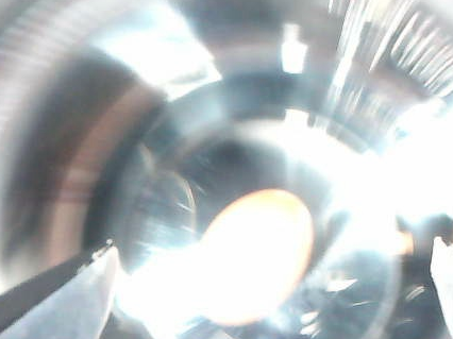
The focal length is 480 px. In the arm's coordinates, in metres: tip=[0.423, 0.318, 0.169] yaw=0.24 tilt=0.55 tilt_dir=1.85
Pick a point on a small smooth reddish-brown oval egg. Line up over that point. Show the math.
Small smooth reddish-brown oval egg: at (256, 253)
Where the gripper would land: (288, 252)
Offset right in the picture ≈ -0.016 m
Offset up in the picture ≈ 0.000 m
Picture right, in the arm's axes = (cos(yaw), sin(yaw)) = (cos(0.24), sin(0.24)) = (0.971, 0.238)
Picture up, in the arm's axes = (-sin(yaw), cos(yaw)) = (-0.238, 0.971)
Move = offset right · picture right + offset up · picture up = -0.016 · (0.971, 0.238) + 0.000 · (-0.238, 0.971) = (-0.016, -0.004) m
Goal = tip + move = (0.423, 0.318) + (-0.016, -0.004) = (0.407, 0.314) m
Length of the move = √((-0.016)² + (-0.004)²) = 0.016 m
Lined up already (within 0.02 m)? 0.016 < 0.02, so yes
